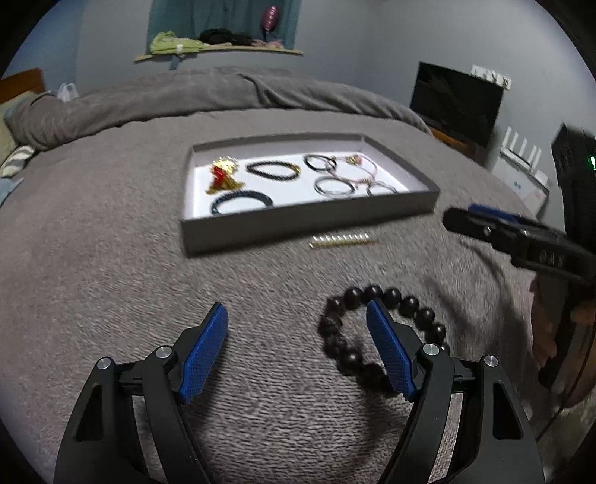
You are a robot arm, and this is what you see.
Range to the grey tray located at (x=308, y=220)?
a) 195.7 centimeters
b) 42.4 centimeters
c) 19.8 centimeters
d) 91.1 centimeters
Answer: c)
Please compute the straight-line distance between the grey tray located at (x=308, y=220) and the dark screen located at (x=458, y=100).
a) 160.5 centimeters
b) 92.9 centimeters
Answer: a)
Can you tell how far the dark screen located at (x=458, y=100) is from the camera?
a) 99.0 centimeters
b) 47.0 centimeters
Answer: a)
